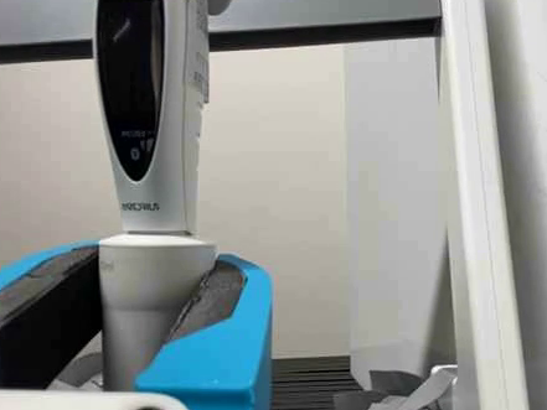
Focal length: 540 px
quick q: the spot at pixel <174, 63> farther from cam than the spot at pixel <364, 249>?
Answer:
No.
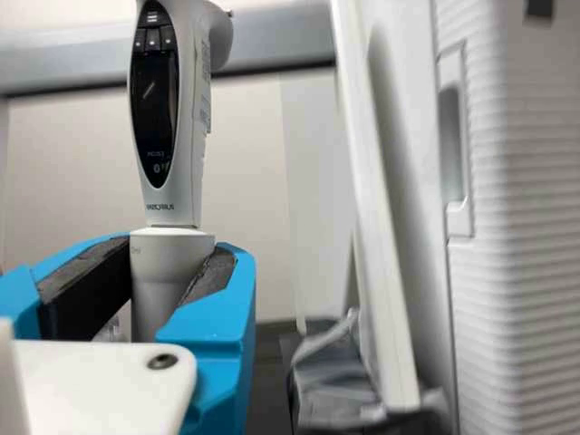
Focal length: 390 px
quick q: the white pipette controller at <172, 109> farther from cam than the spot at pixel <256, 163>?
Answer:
No.
